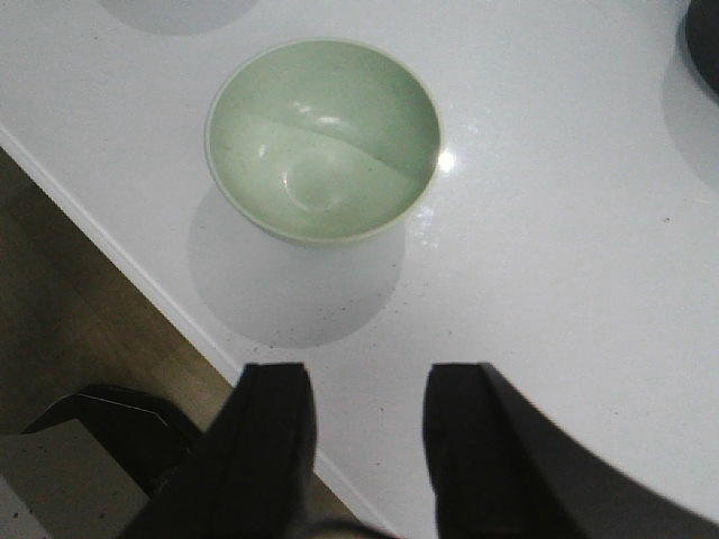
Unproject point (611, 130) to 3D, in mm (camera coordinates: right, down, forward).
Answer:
(181, -89, 394)

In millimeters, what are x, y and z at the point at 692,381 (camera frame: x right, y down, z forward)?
(201, 74, 333)

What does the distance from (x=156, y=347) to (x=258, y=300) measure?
0.816m

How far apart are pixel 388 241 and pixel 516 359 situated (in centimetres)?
10.6

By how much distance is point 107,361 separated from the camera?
1.056m

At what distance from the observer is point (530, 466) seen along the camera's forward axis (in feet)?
0.257

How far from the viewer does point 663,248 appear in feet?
1.190

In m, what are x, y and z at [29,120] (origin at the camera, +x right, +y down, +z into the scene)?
(-0.217, -0.090, 0.371)

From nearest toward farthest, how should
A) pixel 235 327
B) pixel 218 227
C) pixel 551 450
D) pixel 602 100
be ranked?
1. pixel 551 450
2. pixel 235 327
3. pixel 218 227
4. pixel 602 100

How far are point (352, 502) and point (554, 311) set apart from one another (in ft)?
0.541

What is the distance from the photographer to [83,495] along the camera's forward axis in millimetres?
693

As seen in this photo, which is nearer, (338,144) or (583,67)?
(338,144)

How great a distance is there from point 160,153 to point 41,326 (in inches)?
34.49

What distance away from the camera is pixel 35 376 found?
3.411ft

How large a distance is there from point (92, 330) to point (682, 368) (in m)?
1.024

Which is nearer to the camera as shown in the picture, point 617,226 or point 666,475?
point 666,475

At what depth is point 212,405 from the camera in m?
1.036

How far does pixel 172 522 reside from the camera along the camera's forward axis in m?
0.072

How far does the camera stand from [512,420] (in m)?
0.088

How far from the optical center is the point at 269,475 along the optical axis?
80 millimetres

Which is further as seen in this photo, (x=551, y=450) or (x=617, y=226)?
(x=617, y=226)

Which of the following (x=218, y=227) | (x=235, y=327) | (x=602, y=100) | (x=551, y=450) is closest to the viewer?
(x=551, y=450)

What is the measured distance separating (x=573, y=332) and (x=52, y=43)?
1.322 feet
